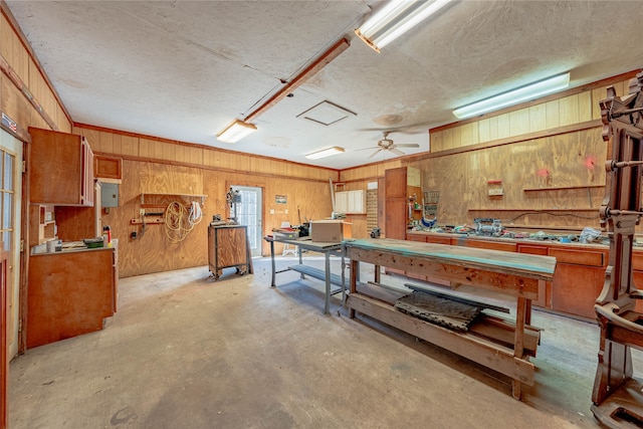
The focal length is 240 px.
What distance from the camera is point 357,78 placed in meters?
2.89

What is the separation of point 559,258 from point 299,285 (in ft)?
11.6

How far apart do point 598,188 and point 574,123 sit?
36.6 inches

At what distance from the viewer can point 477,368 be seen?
1970 millimetres

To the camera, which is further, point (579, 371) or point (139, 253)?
point (139, 253)

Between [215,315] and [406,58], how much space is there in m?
3.69

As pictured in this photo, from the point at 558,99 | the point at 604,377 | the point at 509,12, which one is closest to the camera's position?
the point at 604,377

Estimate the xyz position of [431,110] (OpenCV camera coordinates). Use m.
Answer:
(1.76, -1.67, 3.82)

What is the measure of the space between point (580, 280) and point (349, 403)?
3096mm

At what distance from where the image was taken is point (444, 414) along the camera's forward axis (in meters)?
1.53

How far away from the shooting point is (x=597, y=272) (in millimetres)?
2678

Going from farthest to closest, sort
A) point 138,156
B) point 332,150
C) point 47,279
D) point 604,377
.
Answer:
point 332,150 → point 138,156 → point 47,279 → point 604,377

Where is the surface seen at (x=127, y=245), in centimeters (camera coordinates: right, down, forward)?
(-382, 61, 468)

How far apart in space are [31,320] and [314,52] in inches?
150

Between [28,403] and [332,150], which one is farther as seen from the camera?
[332,150]

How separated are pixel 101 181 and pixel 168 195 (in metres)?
1.13

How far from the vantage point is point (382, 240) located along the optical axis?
3.02 metres

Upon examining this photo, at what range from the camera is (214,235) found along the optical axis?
4500 mm

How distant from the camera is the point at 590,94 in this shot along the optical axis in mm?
3100

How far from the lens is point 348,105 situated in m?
3.64

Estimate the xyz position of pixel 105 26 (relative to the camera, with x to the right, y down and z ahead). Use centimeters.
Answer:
(-185, -162, 205)

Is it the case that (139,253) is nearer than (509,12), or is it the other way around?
(509,12)

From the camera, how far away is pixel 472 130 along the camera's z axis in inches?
165
